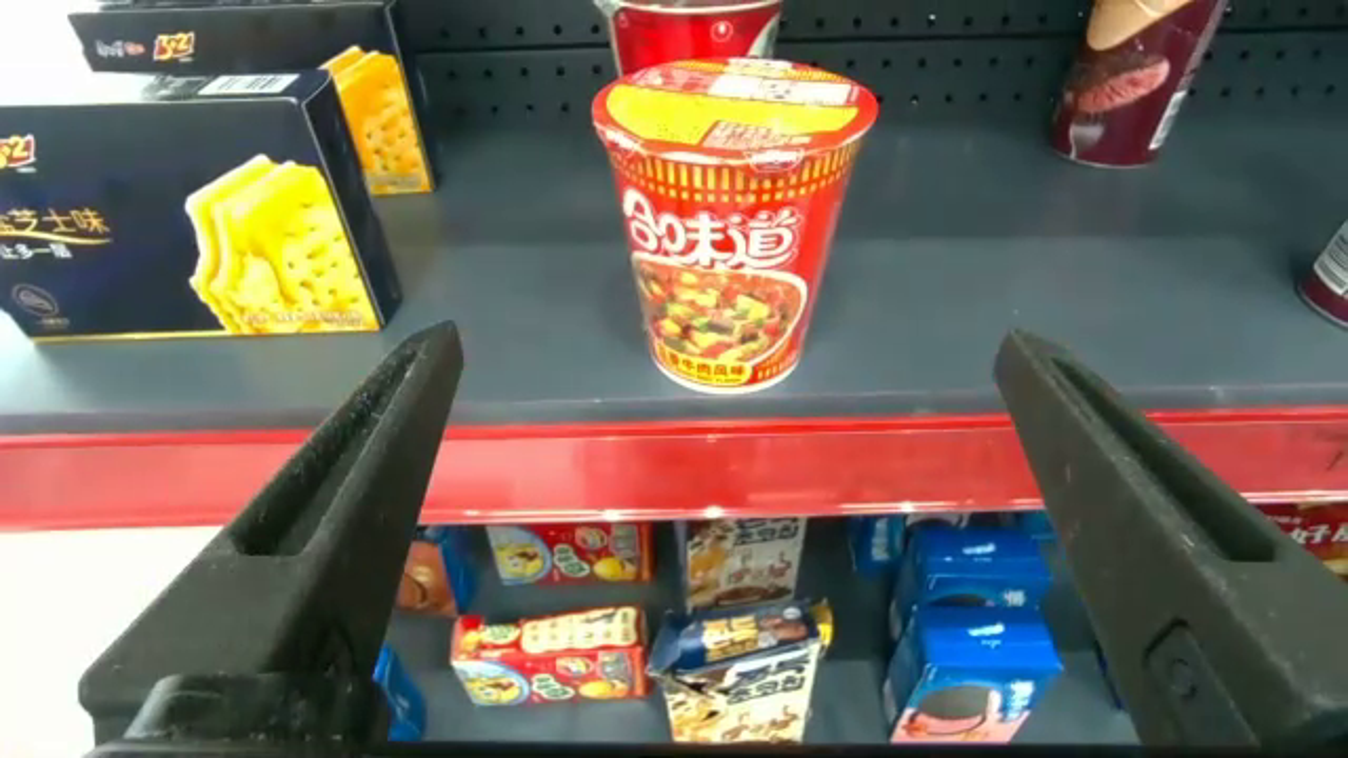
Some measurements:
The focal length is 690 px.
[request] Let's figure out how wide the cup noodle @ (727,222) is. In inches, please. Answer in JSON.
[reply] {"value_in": 2.8}
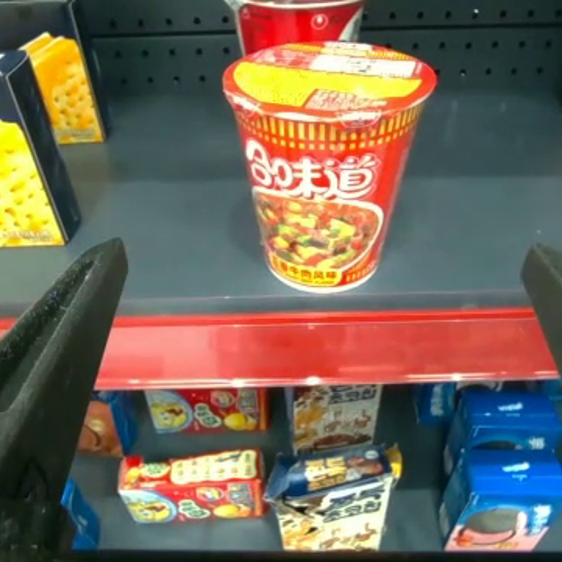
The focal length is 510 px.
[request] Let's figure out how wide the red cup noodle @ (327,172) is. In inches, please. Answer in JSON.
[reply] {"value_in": 2.8}
